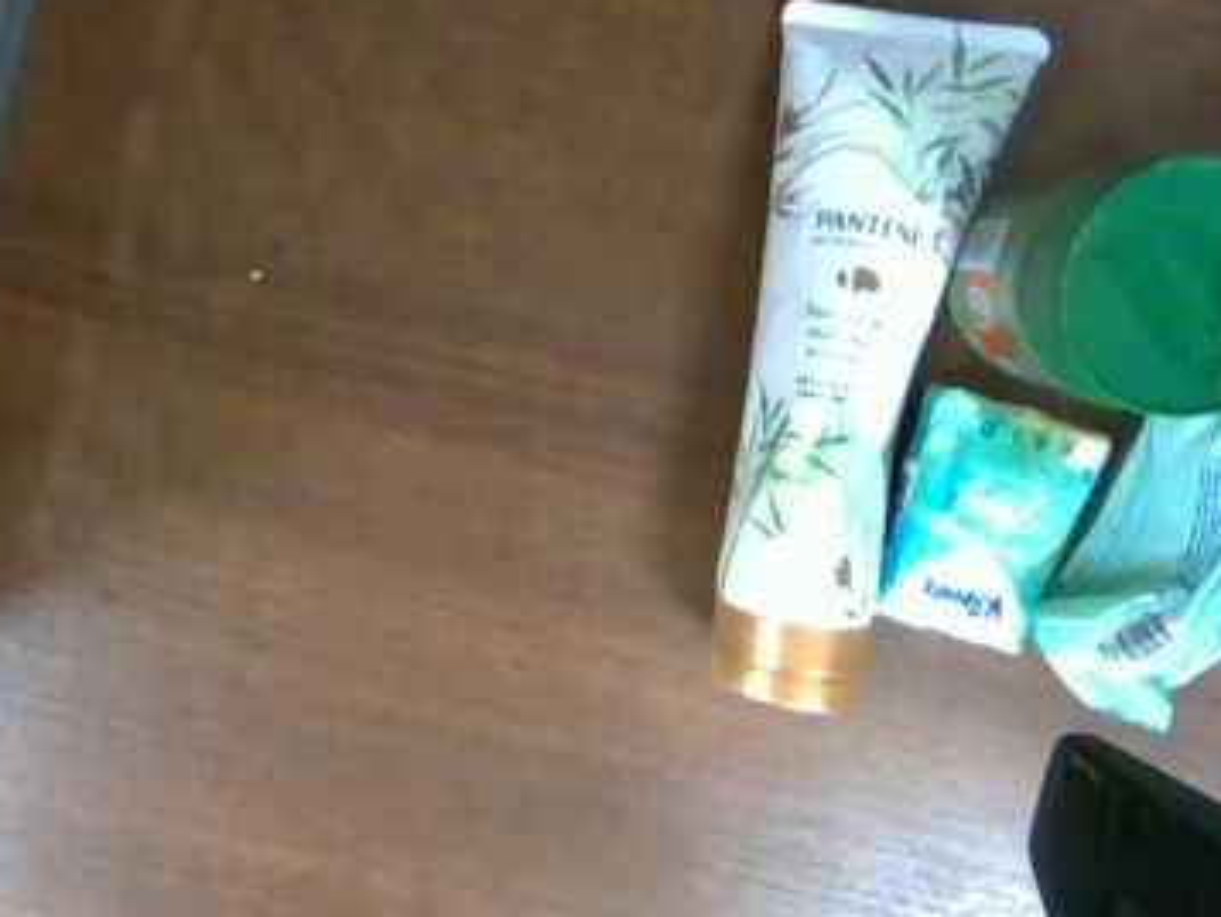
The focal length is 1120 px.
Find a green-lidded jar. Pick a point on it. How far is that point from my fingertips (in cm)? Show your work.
Where the fingertips would meet: pixel (485, 806), depth ≈ 9.5 cm
Green-lidded jar: pixel (1144, 278), depth ≈ 27.4 cm
Ahead = object depth − fingertip depth = 27.4 − 9.5 = 17.9 cm
Right of the fingertips ≈ 16.2 cm
Down from the fingertips ≈ -6.7 cm
Total distance = √(ahead² + right² + down²) = √(17.9² + 16.2² + (-6.7)²) = 25.1 cm
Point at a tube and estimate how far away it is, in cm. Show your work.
Position in the image: (908, 87)
Edge pixels: (830, 710), (918, 18)
Size in the image = √((918 − 830)² + (710 − 18)²) = 698 px
True size ≈ 21.1 cm
Depth = focal length × true size ÷ size in the image = 1120 × 21.1 ÷ 698 = 33.9 cm
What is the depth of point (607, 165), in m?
0.358
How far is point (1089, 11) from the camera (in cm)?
34.3
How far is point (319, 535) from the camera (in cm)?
38.1
